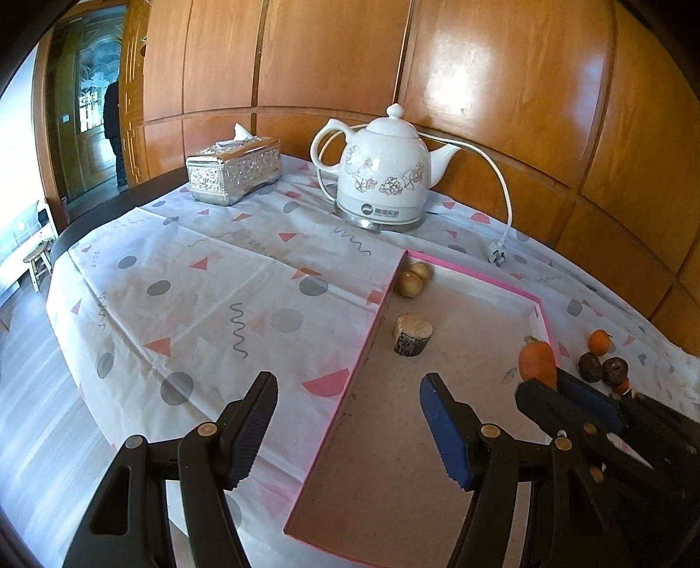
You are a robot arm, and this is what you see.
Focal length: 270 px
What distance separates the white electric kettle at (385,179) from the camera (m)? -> 0.345 metres.
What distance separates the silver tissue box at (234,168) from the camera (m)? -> 0.394 metres.
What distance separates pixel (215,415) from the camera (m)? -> 0.164 metres.
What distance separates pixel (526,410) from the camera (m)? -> 0.102 metres.
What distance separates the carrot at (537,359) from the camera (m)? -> 0.109 metres.
